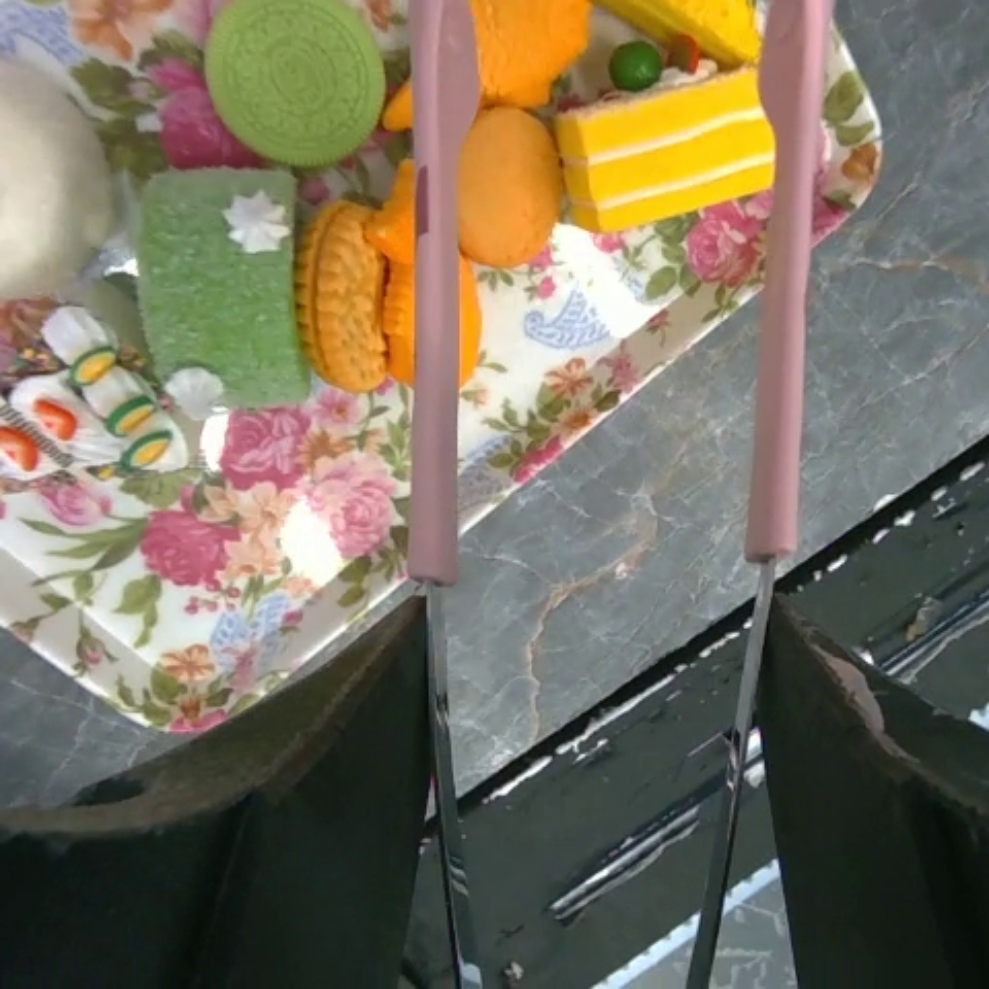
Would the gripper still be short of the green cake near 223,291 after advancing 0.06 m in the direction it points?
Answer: yes
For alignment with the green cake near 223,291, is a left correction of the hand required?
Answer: yes
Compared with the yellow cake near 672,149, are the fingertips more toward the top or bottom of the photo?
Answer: bottom
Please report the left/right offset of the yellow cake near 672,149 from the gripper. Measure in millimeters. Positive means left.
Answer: -21
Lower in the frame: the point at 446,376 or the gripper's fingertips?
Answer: the gripper's fingertips
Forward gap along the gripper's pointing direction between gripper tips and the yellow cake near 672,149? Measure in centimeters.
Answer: 15.0
